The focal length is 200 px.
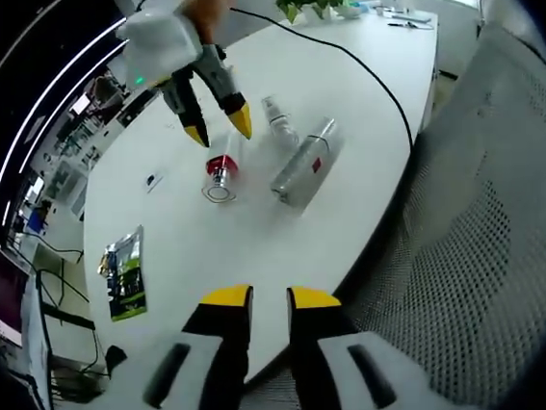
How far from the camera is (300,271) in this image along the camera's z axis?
0.604ft

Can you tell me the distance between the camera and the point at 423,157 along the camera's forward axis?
0.19 meters

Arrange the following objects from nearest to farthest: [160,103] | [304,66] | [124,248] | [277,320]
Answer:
1. [277,320]
2. [124,248]
3. [304,66]
4. [160,103]

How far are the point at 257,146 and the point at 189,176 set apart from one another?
129 mm

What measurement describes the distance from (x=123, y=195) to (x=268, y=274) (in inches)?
16.74

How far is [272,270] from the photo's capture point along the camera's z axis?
0.19m

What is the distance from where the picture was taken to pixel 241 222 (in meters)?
0.24

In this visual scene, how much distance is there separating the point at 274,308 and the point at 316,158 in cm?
16.2

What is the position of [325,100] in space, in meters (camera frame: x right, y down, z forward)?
(0.090, -0.177, 0.307)

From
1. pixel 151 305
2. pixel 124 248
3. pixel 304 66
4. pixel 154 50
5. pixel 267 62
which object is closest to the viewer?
pixel 154 50

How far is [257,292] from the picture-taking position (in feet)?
0.61

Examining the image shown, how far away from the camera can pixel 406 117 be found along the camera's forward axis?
0.747ft

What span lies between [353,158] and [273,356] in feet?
0.76

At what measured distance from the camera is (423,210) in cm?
16.5

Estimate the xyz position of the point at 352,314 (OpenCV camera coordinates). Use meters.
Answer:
(0.072, 0.099, 0.154)

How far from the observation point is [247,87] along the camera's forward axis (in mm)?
443

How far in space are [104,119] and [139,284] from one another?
244.4 cm

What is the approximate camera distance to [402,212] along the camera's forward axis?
0.18 metres

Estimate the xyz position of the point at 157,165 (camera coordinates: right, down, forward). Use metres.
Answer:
(-0.260, -0.088, 0.399)

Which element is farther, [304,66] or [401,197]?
[304,66]

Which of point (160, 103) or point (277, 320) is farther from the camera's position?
point (160, 103)

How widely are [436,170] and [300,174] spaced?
16.1 centimetres

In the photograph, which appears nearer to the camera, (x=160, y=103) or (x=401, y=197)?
(x=401, y=197)
